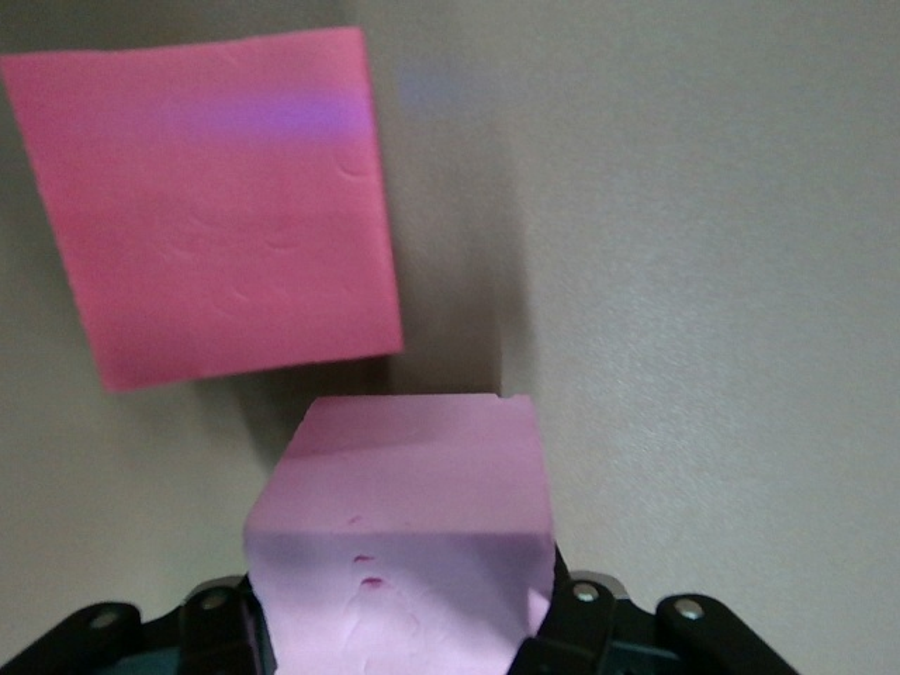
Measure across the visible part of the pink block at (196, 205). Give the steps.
True size ≈ 6.1 cm
Endpoints: (52, 224), (381, 182)
Size in pixels = √((381 − 52)² + (224 − 182)²) = 332 px
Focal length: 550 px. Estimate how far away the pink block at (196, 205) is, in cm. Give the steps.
Distance = focal length × true size / size in pixels = 550 × 6.1 / 332 = 10.1 cm
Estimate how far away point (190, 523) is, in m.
0.204
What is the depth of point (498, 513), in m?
0.110
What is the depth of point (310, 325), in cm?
10.9
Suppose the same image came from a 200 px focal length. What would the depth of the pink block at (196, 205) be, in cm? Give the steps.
Distance = focal length × true size / size in pixels = 200 × 6.1 / 332 = 3.7 cm
